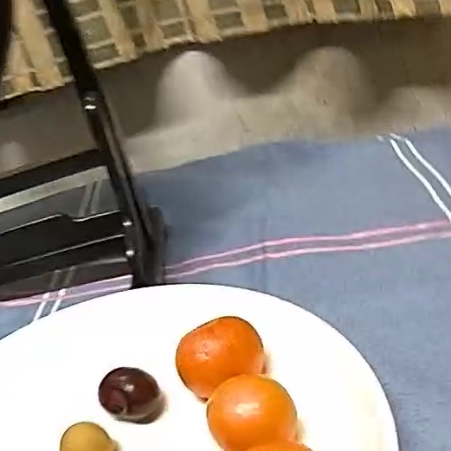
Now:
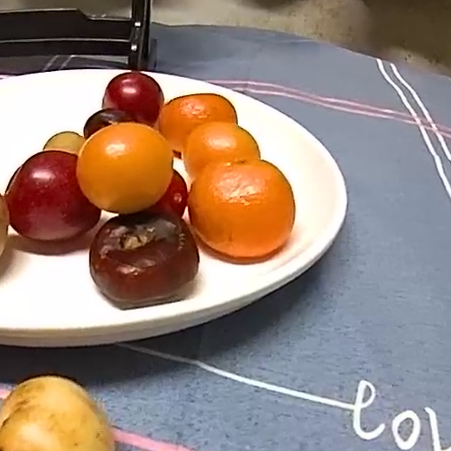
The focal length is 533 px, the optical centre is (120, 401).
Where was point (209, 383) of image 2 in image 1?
out of view
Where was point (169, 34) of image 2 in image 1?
[171, 186]
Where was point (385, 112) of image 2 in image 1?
[420, 229]
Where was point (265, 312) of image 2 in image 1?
out of view
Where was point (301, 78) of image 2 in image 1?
[322, 212]
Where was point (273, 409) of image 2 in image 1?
out of view
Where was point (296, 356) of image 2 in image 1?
out of view
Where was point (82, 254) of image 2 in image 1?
out of view
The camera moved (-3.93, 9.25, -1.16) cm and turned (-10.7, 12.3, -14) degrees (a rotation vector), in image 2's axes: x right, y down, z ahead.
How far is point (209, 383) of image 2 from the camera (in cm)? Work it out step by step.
Same point in image 1: out of view, so can't triangulate
Depth ≈ 18.2 cm
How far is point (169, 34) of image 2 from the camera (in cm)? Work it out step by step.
Same point in image 1: (171, 186)
Lens distortion: too large to triangulate
Depth ≈ 44.6 cm
